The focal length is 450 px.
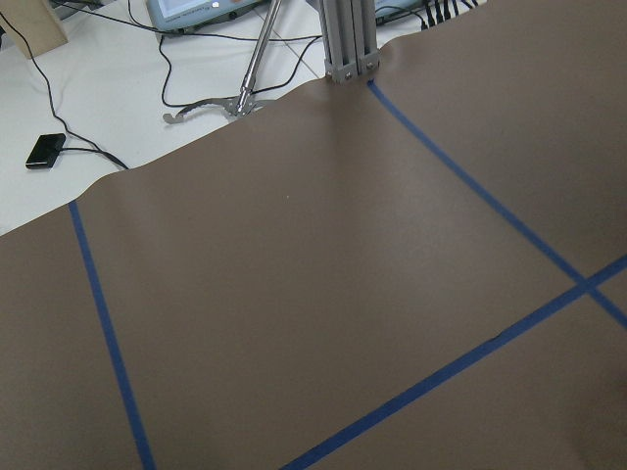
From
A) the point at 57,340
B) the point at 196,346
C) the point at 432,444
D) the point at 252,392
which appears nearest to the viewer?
the point at 432,444

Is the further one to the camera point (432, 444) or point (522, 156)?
point (522, 156)

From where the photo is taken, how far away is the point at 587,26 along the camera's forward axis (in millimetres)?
577

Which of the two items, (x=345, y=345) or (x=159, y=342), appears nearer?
(x=345, y=345)

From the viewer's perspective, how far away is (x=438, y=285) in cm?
42.1

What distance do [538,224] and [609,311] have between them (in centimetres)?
9.9

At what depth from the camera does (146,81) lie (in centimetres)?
84.0

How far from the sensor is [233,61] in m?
0.831

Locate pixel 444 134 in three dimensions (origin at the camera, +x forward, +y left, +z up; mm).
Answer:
(517, -149, 117)

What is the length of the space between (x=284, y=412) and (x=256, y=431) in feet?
0.090

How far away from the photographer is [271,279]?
45.3 centimetres

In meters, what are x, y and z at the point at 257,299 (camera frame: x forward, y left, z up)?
(0.444, 0.055, -0.061)

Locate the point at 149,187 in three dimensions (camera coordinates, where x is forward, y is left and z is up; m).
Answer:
(0.548, 0.198, 0.060)

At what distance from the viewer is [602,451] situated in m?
0.330

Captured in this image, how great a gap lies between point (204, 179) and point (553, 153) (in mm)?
388

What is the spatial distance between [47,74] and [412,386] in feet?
3.043

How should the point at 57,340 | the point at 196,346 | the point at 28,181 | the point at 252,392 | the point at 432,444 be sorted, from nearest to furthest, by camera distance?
1. the point at 432,444
2. the point at 252,392
3. the point at 196,346
4. the point at 57,340
5. the point at 28,181

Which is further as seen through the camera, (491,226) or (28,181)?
(28,181)

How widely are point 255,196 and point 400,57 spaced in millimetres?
277

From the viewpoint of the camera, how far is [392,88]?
571 mm

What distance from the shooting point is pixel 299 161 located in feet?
1.742

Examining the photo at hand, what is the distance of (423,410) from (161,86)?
28.30 inches

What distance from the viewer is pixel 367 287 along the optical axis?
1.416ft
